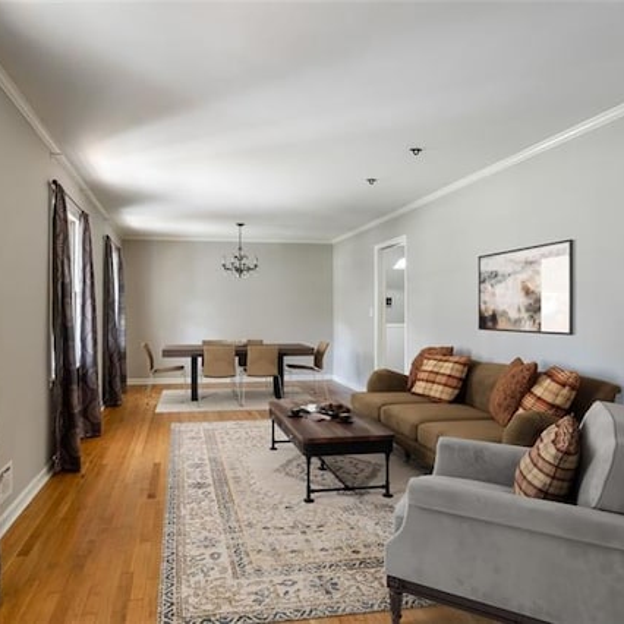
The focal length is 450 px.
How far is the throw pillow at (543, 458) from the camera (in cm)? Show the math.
Edges: (563, 417), (562, 501)
Real span ~ 32.0 cm
Apparent span = sqrt((563 - 562)**2 + (501 - 417)**2) = 84 px
Distance = focal length * real span / apparent span = 450 * 32.0 / 84 = 171.4 cm
